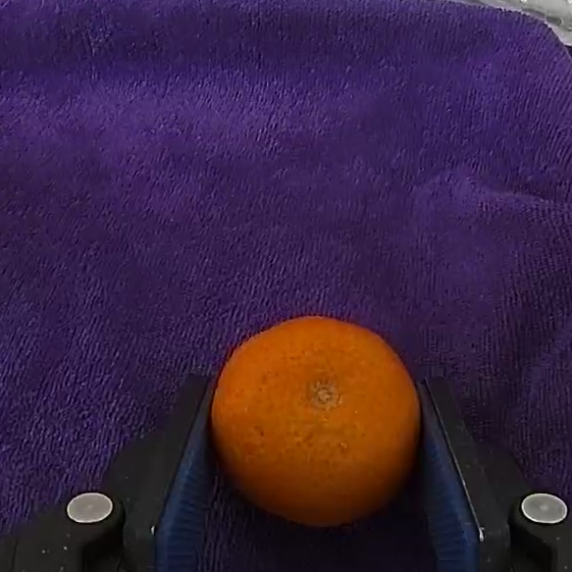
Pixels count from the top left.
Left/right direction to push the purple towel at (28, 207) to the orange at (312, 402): right.
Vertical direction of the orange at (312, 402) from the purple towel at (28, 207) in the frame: down
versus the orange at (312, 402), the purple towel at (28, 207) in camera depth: farther
